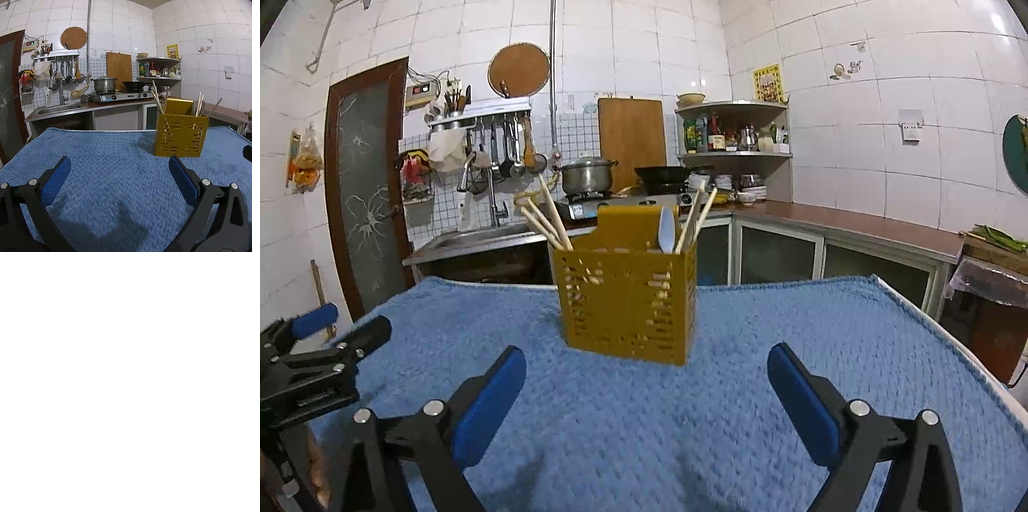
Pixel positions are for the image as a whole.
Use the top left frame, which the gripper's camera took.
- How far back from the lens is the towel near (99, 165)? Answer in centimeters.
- 30.0 cm.
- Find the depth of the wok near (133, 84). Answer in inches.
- 55.1 in.
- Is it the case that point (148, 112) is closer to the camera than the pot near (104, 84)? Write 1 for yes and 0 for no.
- 0
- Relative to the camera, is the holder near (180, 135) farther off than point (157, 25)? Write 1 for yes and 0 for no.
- 0
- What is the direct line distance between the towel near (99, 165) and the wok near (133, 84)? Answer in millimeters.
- 1269 mm.
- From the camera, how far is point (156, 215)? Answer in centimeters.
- 16.1 cm.
